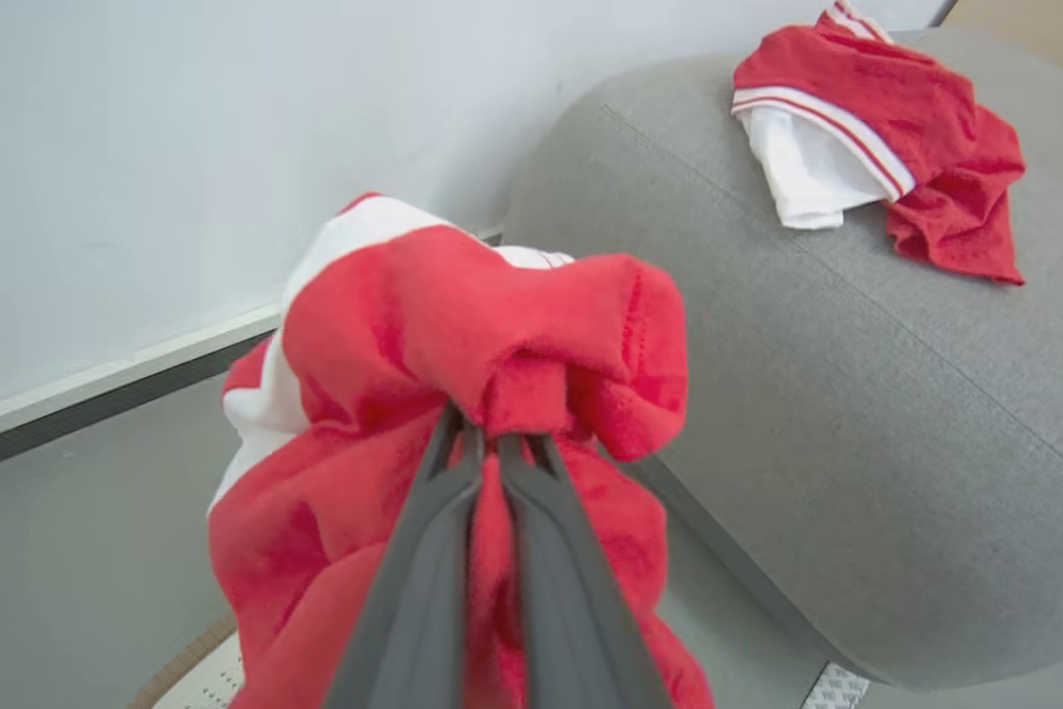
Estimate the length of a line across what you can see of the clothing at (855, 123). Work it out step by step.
Actual size: about 20.5 cm
Endpoints: (736, 91), (1024, 169)
Size in the image = sqrt((1024 - 736)^2 + (169 - 91)^2) = 298 px
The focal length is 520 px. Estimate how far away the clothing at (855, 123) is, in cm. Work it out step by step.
Distance from the camera = focal length * actual size / size in the image = 520 * 20.5 / 298 = 35.8 cm
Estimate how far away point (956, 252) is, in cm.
32.8
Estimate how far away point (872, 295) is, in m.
0.33
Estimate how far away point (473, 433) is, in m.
0.09
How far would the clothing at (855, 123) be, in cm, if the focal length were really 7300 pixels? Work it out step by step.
Distance from the camera = focal length * actual size / size in the image = 7300 * 20.5 / 298 = 502.2 cm
